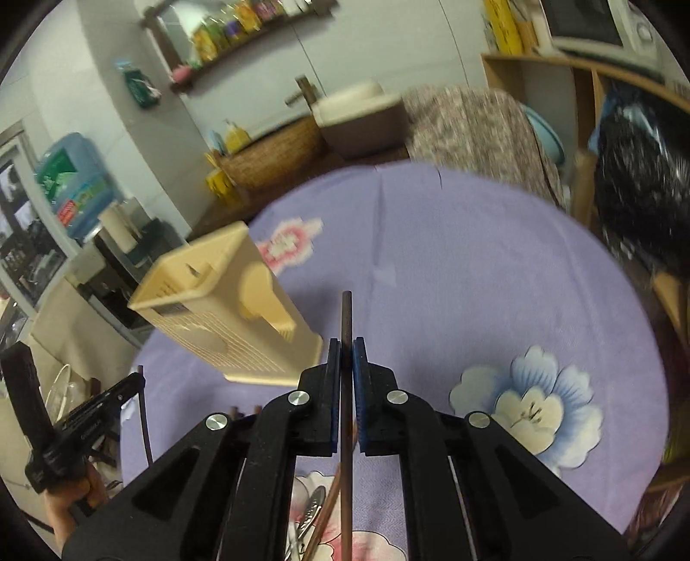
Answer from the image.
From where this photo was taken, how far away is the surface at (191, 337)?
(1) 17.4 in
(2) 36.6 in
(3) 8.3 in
(3)
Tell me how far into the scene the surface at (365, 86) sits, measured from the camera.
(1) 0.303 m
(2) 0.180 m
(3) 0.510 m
(3)
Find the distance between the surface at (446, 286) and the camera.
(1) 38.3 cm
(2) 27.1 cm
(2)
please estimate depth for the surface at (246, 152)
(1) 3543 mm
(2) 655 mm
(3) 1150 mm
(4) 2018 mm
(2)
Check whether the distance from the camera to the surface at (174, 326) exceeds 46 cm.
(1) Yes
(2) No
(2)
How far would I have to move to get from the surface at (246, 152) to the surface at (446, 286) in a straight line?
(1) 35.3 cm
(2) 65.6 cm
(2)
